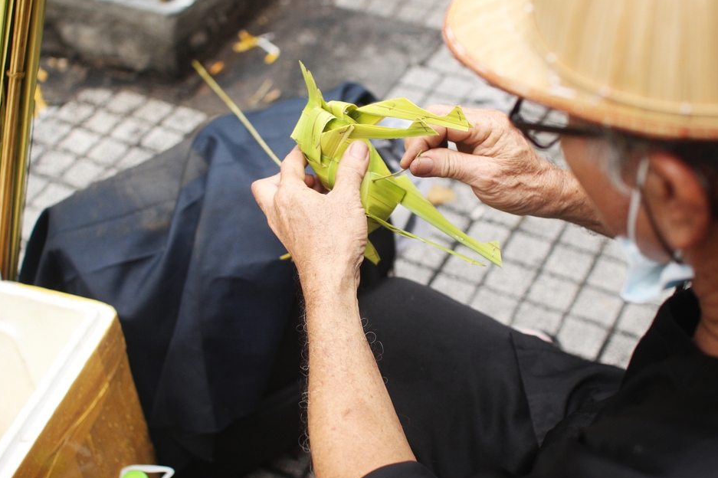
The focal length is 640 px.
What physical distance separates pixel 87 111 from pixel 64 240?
238 centimetres

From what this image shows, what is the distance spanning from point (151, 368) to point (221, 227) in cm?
48

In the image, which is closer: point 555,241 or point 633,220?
point 633,220

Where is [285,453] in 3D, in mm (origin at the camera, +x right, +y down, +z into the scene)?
(-281, 820, 2442)

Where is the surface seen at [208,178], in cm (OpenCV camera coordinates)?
(-45, -18, 192)

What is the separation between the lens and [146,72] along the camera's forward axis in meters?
4.21

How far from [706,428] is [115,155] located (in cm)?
333

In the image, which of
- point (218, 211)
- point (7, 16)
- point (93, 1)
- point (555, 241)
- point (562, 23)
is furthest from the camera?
point (93, 1)

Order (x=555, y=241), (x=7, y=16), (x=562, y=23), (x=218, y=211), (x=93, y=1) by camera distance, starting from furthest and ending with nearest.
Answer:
1. (x=93, y=1)
2. (x=555, y=241)
3. (x=218, y=211)
4. (x=7, y=16)
5. (x=562, y=23)

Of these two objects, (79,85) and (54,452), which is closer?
(54,452)

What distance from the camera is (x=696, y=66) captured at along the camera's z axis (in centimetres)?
94

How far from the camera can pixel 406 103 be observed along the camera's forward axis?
162cm

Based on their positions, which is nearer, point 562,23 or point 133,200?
point 562,23

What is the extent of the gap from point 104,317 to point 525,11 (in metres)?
1.18

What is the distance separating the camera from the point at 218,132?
2.04 m

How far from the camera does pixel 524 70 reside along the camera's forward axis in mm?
1079

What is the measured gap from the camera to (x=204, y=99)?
4067 millimetres

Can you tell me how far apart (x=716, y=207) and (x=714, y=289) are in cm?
23

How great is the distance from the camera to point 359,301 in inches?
77.6

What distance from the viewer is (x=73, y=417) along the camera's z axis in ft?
4.87

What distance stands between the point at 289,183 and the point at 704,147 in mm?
942

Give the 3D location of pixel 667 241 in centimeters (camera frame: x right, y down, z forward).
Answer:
(50, 0, 105)

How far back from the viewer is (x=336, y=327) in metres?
1.42
